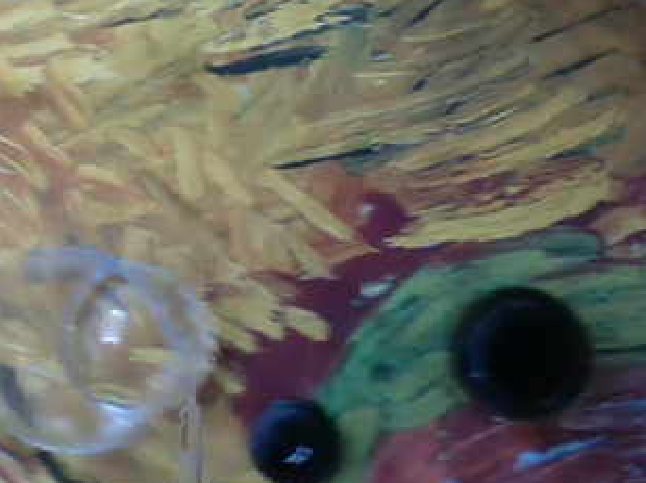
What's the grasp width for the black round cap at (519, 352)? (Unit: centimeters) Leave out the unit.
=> 5.0
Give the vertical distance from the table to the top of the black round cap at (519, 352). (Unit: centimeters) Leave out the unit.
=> 9.9
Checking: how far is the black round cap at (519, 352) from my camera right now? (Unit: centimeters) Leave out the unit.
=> 36.2
